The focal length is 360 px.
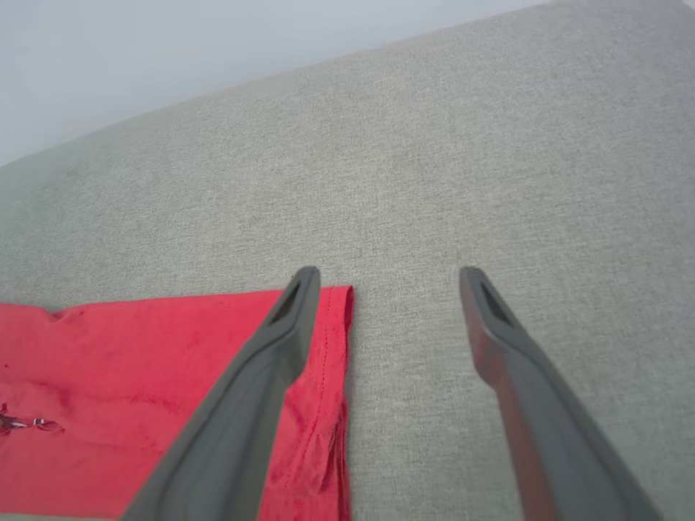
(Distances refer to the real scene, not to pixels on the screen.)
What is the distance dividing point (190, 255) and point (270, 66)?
418 millimetres

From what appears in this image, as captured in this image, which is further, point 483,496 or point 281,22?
point 281,22

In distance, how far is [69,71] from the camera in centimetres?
61.9

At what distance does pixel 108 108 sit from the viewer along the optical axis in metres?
0.675

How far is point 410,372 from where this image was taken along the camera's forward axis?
209 millimetres

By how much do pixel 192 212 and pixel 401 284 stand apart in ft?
0.687

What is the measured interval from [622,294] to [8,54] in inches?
35.24

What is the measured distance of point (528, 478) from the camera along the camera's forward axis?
0.200ft

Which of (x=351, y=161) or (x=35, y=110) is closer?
(x=351, y=161)

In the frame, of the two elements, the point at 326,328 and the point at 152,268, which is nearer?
the point at 326,328

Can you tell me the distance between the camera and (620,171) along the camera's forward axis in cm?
22.2

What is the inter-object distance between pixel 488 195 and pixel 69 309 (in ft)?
1.170

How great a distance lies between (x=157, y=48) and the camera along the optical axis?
0.573 m

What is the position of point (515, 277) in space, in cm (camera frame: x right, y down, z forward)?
(10.5, 1.0, 21.2)

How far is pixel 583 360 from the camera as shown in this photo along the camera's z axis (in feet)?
0.597

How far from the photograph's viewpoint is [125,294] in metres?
0.312

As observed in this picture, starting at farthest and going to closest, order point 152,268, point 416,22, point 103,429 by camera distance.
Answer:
point 416,22 > point 152,268 > point 103,429

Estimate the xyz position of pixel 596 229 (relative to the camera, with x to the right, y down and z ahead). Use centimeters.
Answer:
(15.9, -2.0, 21.0)

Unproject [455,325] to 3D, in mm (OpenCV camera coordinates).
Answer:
(66, 40, 211)

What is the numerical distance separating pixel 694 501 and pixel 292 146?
0.362 meters

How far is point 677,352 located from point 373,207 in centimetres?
20.7

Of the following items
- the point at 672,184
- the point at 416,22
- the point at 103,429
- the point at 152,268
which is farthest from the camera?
the point at 416,22

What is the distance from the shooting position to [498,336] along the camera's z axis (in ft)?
0.252
